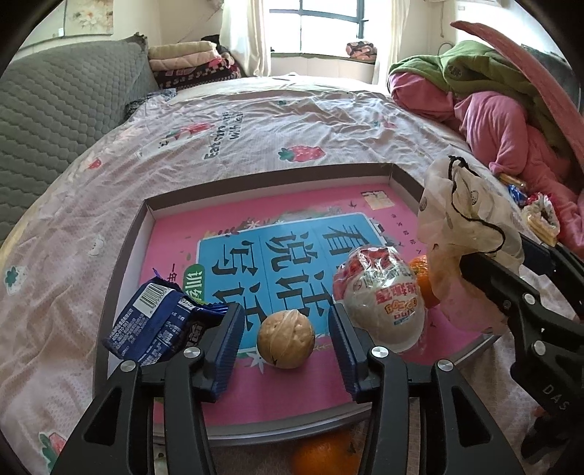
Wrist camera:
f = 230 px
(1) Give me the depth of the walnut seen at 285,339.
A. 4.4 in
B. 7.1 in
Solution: A
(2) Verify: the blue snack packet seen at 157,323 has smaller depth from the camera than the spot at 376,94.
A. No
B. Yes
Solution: B
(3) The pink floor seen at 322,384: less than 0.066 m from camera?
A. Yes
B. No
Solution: B
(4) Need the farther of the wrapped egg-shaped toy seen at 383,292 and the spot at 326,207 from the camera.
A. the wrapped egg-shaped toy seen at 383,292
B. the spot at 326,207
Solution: B
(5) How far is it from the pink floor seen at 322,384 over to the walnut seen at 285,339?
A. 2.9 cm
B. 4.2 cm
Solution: B
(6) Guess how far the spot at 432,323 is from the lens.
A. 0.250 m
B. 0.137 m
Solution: B
